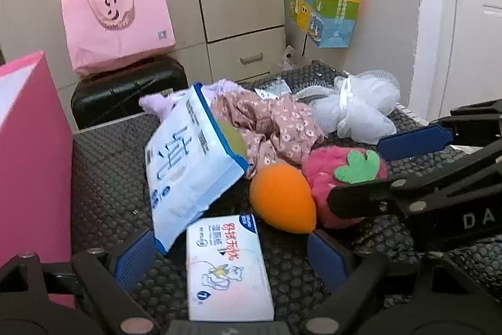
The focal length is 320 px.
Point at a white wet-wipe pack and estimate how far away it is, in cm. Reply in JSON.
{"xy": [229, 288], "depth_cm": 15.6}
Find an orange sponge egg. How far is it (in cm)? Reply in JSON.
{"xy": [281, 198], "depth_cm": 19.5}
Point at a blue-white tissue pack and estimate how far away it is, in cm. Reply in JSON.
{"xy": [191, 164], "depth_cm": 20.4}
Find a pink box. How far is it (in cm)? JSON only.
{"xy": [1, 127], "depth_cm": 14.2}
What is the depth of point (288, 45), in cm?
118.5
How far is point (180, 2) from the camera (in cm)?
97.8
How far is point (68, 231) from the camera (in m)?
0.222
